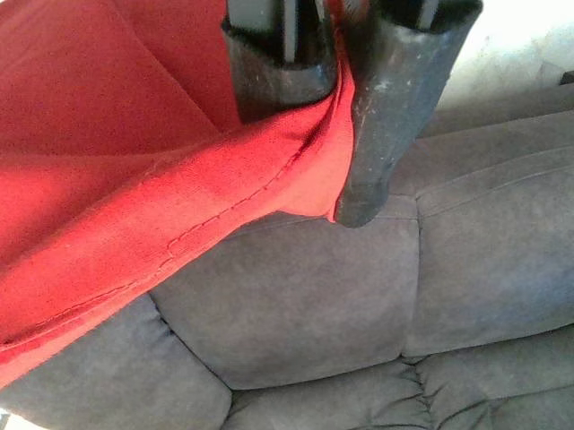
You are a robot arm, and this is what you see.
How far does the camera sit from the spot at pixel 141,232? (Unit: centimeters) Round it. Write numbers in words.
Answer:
six centimetres
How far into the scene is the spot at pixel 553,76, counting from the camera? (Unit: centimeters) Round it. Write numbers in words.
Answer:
ninety centimetres
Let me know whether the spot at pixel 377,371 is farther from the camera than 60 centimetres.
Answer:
yes
